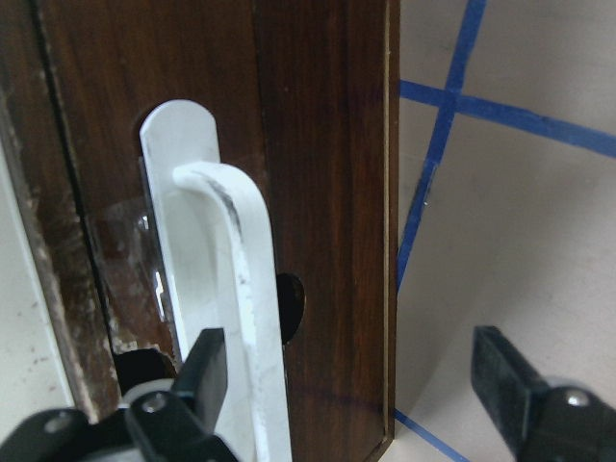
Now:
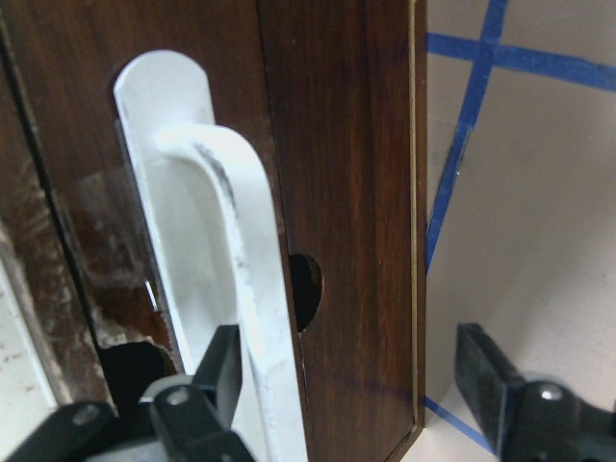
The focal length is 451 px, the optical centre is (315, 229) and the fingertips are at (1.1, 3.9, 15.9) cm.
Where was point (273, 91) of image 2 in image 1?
[268, 132]
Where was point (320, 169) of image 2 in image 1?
[306, 198]
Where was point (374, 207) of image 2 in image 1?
[352, 232]
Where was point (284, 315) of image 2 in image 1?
[277, 326]
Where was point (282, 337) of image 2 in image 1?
[274, 345]
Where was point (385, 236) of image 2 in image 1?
[361, 258]
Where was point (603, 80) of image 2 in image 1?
[546, 129]
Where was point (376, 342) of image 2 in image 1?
[351, 355]
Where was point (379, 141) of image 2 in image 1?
[357, 173]
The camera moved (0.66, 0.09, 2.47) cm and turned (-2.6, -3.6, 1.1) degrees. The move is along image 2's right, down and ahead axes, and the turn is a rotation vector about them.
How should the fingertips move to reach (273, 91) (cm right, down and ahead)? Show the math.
In image 1: (268, 132)
Lens distortion: small
Without the rotation = (268, 132) rotated by (2.6, 3.6, -1.1) degrees = (294, 112)
Parallax in x = 294 - 273 = 21 px
Pixels from centre = 294 - 315 = -21 px
Depth = (focal length × move right - pixels from centre × move ahead) / parallax = (451 × 0.66 - (-21) × 2.47) / 21 = (297.66 - (-51.87)) / 21 = 349.53 / 21 = 16.6 cm
Right of the camera = (x - centre x) × depth / focal length = (273 - 315) × 16.6 / 451 = -1.5 cm
Down from the camera = (y - centre y) × depth / focal length = (91 - 229) × 16.6 / 451 = -5.1 cm
From the fingertips = (right, down, depth) - fingertips = (-1.5, -5.1, 16.6) - (1.1, 3.9, 15.9) = (-2.6, -9.0, 0.7) cm
Would the fingertips close on that exact spot? no
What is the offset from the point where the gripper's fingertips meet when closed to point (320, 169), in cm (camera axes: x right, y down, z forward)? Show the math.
In image 1: (306, 198)
Lens distortion: small, but the shift is too small to rely on once the turn is undone
Estimated depth ≈ 19.5 cm
Right of the camera = (x - centre x) × depth / focal length = (320 - 315) × 19.5 / 451 = 0.2 cm
Down from the camera = (y - centre y) × depth / focal length = (169 - 229) × 19.5 / 451 = -2.6 cm
From the fingertips = (right, down, depth) - fingertips = (0.2, -2.6, 19.5) - (1.1, 3.9, 15.9) = (-0.9, -6.5, 3.6) cm
Would the fingertips close on that exact spot? no
